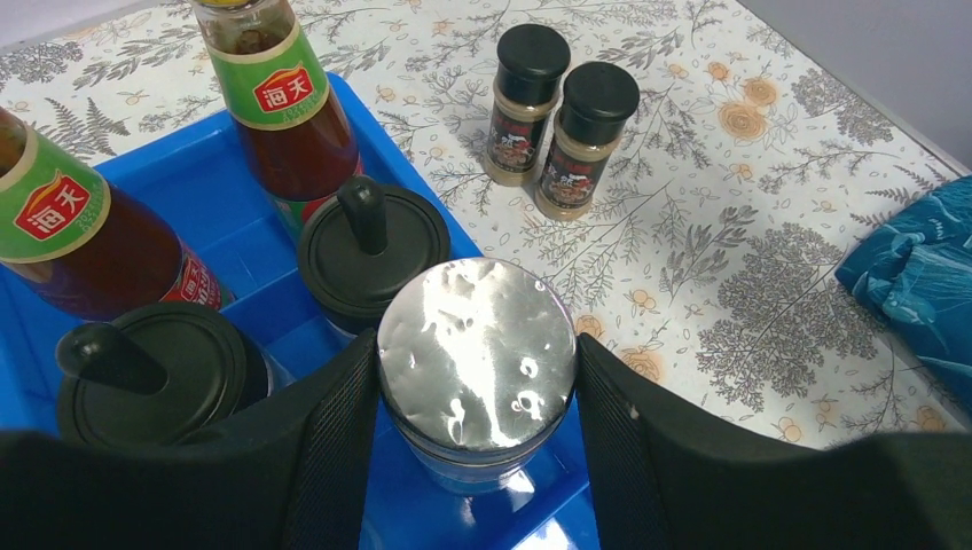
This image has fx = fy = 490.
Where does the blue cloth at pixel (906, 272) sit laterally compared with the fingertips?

10.8 inches to the right.

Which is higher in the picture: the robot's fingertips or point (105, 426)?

The robot's fingertips.

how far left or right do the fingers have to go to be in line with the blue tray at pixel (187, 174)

6.3 inches to the left.

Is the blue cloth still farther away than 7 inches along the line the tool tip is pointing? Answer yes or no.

No.

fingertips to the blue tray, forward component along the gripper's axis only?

5.1 inches.

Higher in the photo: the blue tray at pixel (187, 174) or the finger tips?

The blue tray at pixel (187, 174).

